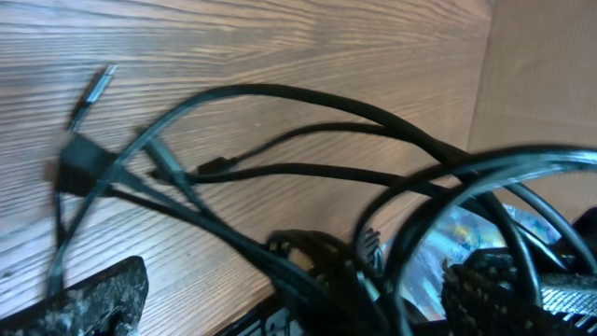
[request] Assess if the spot at pixel (324, 180) is at a larger distance from the camera than the spot at pixel (188, 128).
[reply] yes
[request] Please report the distance between the lens and the spot at pixel (74, 262). Use inches. Just the number.
[reply] 8.8
[request] how far the spot at pixel (149, 318) from the spot at pixel (74, 262)
Use inches. Just the number.
[reply] 3.7
[request] Looking at this photo, is the spot at pixel (344, 28) farther from the camera than the spot at pixel (149, 318)?
[reply] yes
[request] Which is closest to the camera between the spot at pixel (84, 120) and the spot at pixel (493, 258)?
[reply] spot at pixel (493, 258)
[request] Measure the spot at pixel (188, 128) to the spot at pixel (84, 120), straight line. Use inches. Just the number.
[reply] 2.9
[request] The spot at pixel (493, 258) and the spot at pixel (344, 28): distance? Use inches. Just the number.
[reply] 12.2
